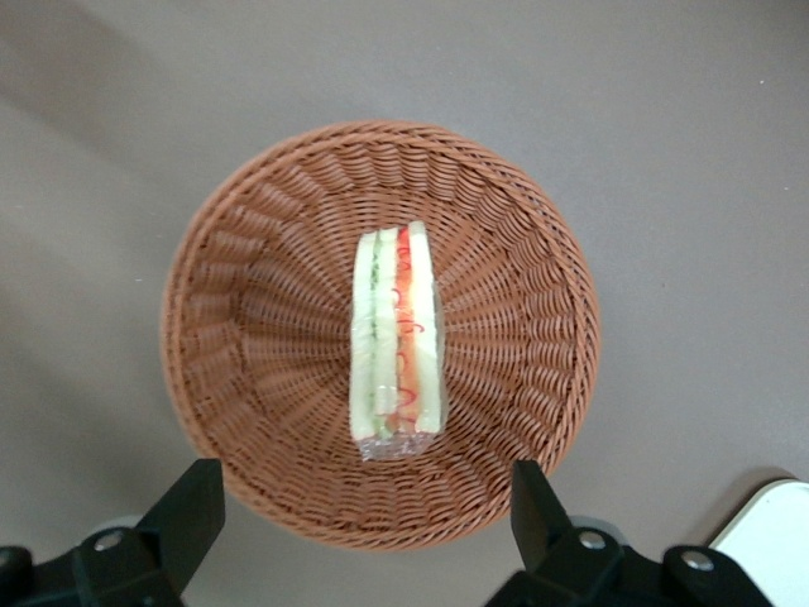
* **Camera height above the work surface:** 0.376 m
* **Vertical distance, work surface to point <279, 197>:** 0.033 m
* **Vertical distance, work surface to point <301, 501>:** 0.043 m
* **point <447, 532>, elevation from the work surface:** 0.054 m
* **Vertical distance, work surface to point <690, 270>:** 0.000 m
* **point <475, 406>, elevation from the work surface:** 0.015 m
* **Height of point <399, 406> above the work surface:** 0.128 m
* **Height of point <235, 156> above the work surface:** 0.000 m
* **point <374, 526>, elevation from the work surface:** 0.048 m
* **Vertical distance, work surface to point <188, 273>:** 0.054 m
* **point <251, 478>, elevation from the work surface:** 0.048 m
